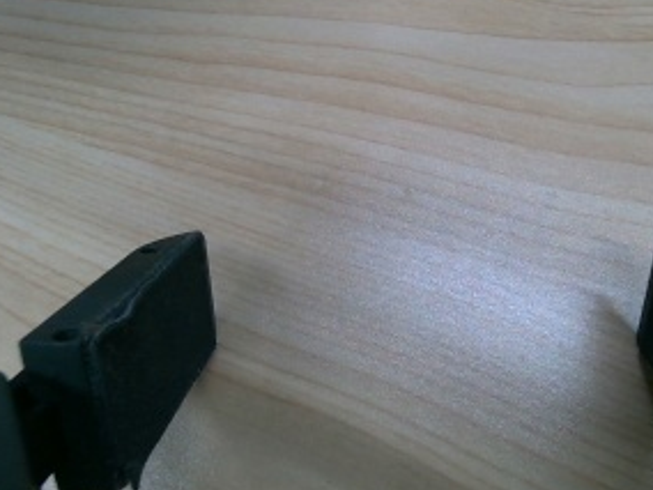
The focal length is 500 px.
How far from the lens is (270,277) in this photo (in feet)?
0.359

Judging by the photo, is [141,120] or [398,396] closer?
[398,396]

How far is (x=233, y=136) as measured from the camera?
0.414 ft

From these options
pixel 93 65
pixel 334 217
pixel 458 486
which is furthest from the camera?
pixel 93 65

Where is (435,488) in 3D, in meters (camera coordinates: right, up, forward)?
(0.020, -0.044, 0.088)

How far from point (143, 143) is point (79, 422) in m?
0.080

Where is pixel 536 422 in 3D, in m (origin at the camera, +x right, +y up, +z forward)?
(0.040, -0.034, 0.091)

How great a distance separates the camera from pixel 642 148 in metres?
0.113

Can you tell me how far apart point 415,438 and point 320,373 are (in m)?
0.022

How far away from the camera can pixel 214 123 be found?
0.422ft

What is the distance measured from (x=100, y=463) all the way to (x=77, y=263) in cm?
6.1

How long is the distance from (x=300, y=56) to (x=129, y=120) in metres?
0.047

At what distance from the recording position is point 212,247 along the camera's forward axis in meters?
0.114

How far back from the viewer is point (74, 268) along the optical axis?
11.5 centimetres

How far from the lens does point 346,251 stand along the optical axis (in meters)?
0.110

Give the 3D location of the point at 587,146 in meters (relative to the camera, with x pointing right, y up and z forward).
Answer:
(0.064, 0.024, 0.115)

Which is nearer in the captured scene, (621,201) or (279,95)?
(621,201)

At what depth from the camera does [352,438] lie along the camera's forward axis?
3.69 inches

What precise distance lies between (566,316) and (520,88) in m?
0.061

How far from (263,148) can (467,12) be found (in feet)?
0.233

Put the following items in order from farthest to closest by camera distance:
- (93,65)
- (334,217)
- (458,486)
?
(93,65) → (334,217) → (458,486)

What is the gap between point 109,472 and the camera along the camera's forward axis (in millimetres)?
66

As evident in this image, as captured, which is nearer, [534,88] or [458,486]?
[458,486]
